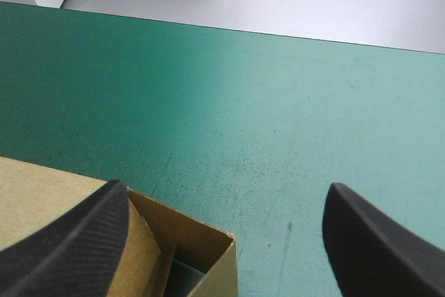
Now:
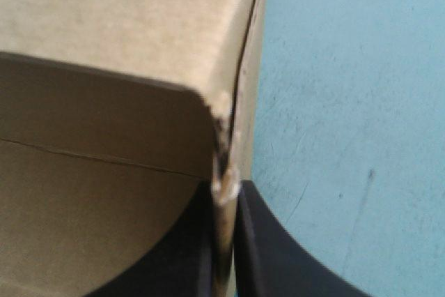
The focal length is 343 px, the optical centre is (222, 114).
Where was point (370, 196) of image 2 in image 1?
[290, 242]
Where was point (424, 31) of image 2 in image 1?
[319, 114]
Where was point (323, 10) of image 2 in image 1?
[246, 107]
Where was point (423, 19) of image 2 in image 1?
[317, 105]
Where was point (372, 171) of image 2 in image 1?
[290, 223]
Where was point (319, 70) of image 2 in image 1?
[247, 152]
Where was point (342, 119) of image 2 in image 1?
[266, 186]
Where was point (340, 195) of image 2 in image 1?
[269, 245]
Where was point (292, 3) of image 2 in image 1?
[223, 105]
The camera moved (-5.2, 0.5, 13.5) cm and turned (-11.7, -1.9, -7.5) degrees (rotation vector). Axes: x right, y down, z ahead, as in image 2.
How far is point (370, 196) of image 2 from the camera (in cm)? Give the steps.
In image 1: (290, 242)
Lens distortion: small
With the camera's turn undone = (290, 242) rotated by (11.7, 1.9, 7.5) degrees = (286, 176)
Disparity in x = 286 - 370 = -84 px
Pixels from centre = 286 - 222 = 64 px
Depth = (focal length * move right - pixels from centre * move ahead) / disparity = (343 * (-5.2) - 64 * 13.5) / (-84) = (-1783.6 - 864) / (-84) = -2647.6 / (-84) = 31.5 cm
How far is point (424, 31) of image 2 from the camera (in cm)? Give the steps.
In image 1: (319, 114)
Lens distortion: small
With the camera's turn undone = (319, 114) rotated by (11.7, 1.9, 7.5) degrees = (337, 57)
Disparity in x = 337 - 424 = -87 px
Pixels from centre = 337 - 222 = 115 px
Depth = (focal length * move right - pixels from centre * move ahead) / disparity = (343 * (-5.2) - 115 * 13.5) / (-87) = (-1783.6 - 1552.5) / (-87) = -3336.1 / (-87) = 38.3 cm
